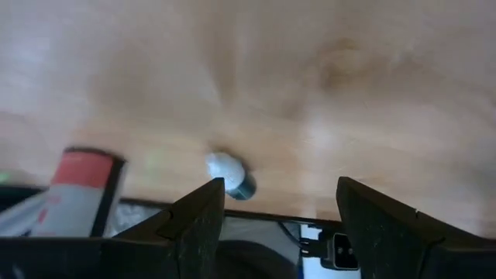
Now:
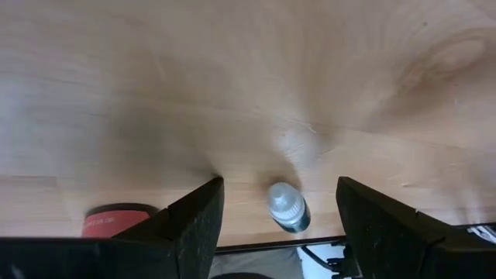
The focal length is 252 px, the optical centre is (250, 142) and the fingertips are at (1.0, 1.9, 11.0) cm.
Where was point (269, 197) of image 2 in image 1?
[209, 161]
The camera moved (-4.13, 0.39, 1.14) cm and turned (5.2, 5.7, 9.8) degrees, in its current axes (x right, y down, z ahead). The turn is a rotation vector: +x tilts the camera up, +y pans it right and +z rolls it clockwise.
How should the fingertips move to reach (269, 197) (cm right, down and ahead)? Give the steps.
In image 1: (209, 161)
Lens distortion: small
Without the rotation = (209, 161) rotated by (-5.2, -5.7, -9.8) degrees = (188, 194)
Shift in x = 188 - 269 = -81 px
Pixels from centre = 188 - 250 = -62 px
Depth = (focal length × move right - pixels from centre × move ahead) / shift = (252 × (-4.13) - (-62) × 1.14) / (-81) = (-1040.76 - (-70.68)) / (-81) = -970.08 / (-81) = 12.0 cm
Right of the camera = (x - centre x) × depth / focal length = (269 - 250) × 12.0 / 252 = 0.9 cm
Down from the camera = (y - centre y) × depth / focal length = (197 - 142) × 12.0 / 252 = 2.6 cm
From the fingertips = (right, down, depth) - fingertips = (0.9, 2.6, 12.0) - (1.0, 1.9, 11.0) = (-0.1, 0.7, 1.0) cm
Between the fingers? maybe
